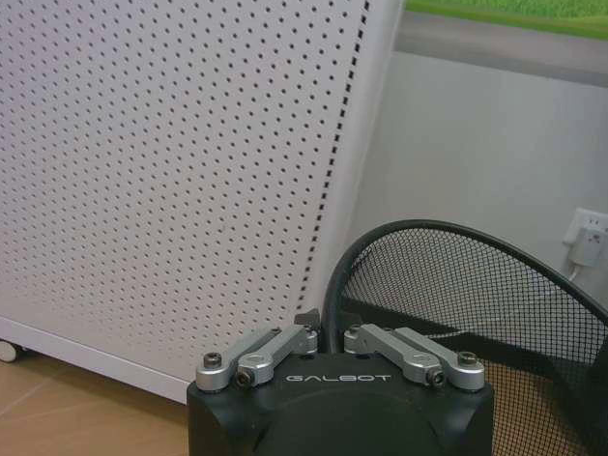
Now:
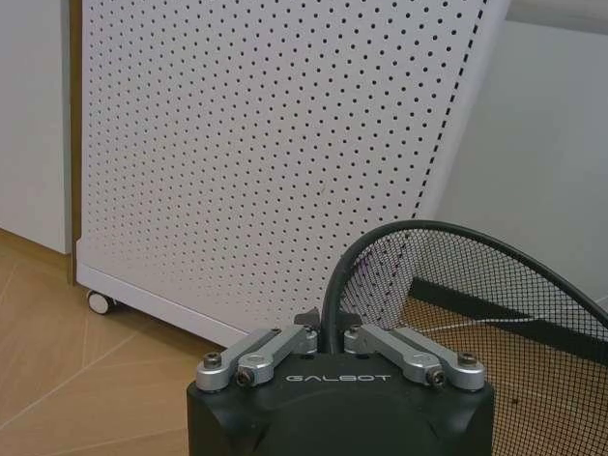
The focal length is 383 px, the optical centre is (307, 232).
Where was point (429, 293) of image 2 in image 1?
[364, 313]
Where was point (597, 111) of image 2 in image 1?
[499, 137]
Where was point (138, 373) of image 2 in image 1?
[45, 425]
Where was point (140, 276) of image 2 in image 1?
[48, 320]
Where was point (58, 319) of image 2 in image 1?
out of view
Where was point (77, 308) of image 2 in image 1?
out of view
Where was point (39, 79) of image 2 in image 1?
out of view
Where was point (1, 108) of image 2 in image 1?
out of view
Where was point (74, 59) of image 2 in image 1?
out of view
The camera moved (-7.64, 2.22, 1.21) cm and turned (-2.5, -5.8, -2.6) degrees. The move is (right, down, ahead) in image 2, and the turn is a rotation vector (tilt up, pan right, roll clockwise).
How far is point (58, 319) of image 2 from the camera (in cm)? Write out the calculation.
Match in image 1: out of view, so can't triangulate
Depth by eye ≈ 67.7 cm
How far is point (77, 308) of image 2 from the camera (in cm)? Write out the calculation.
Match in image 1: out of view, so can't triangulate
Depth by eye ≈ 71.5 cm
